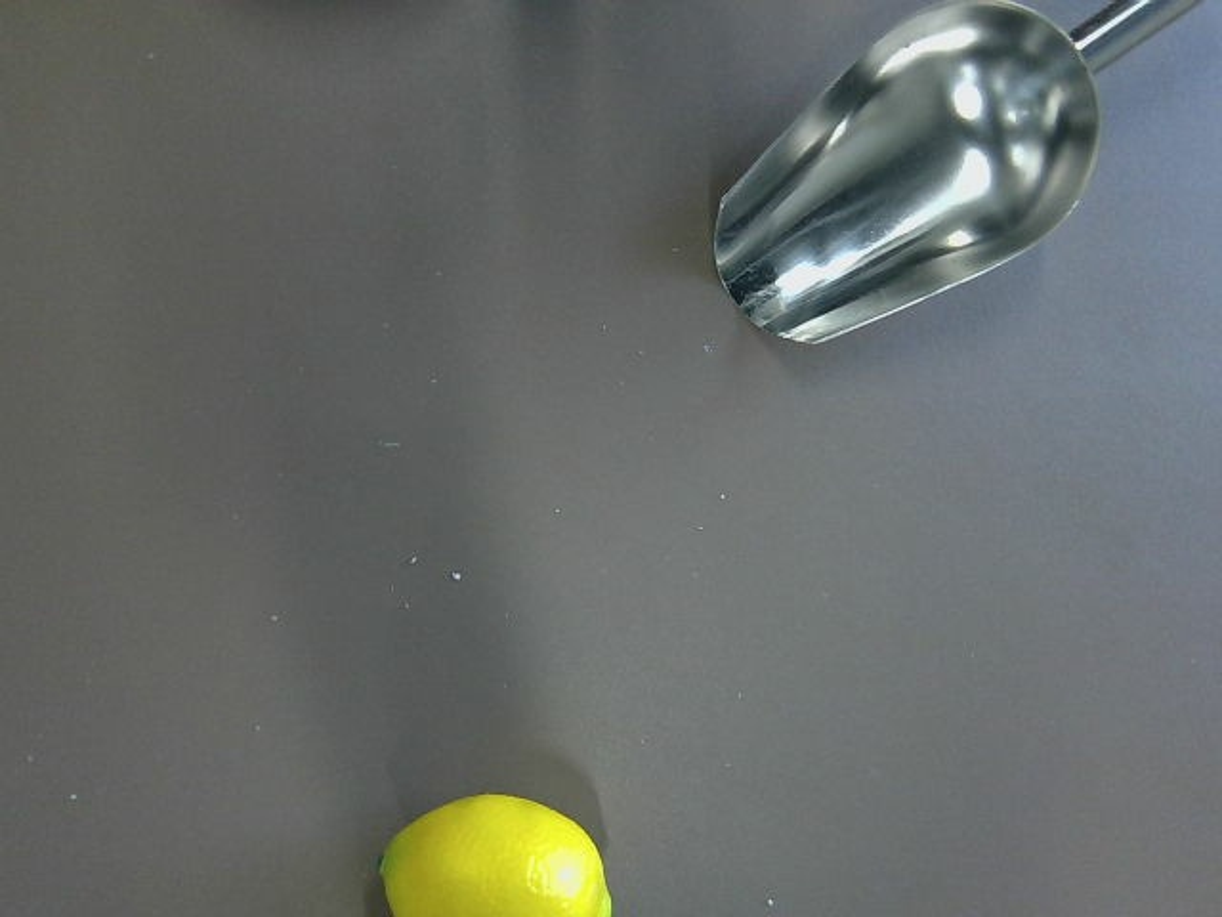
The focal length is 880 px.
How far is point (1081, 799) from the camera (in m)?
0.380
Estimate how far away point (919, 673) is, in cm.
37.7
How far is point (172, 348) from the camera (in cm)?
36.7
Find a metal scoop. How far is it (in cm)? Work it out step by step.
Location: (898, 170)
Opposite edges: (869, 48), (1044, 235)
Span in pixels = √((1044 − 869)² + (235 − 48)²) = 256 px
Actual span ≈ 9.6 cm
Distance = focal length × actual span ÷ span in pixels = 880 × 9.6 ÷ 256 = 33.0 cm
